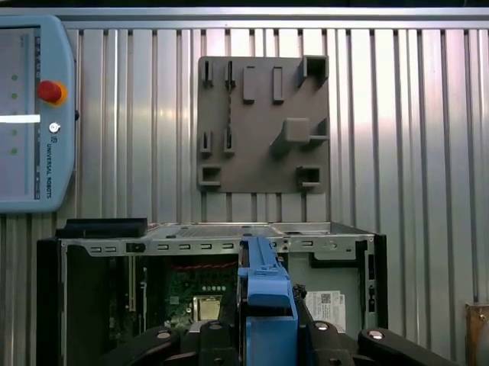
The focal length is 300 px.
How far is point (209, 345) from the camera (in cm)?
9.8
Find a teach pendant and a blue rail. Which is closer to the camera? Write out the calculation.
Teach pendant: at (30, 114), depth ≈ 44.3 cm
Blue rail: at (265, 293), depth ≈ 12.9 cm
Depths: 12.9 < 44.3
Closer to the camera: blue rail
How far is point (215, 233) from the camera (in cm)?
34.6
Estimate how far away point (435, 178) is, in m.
0.488
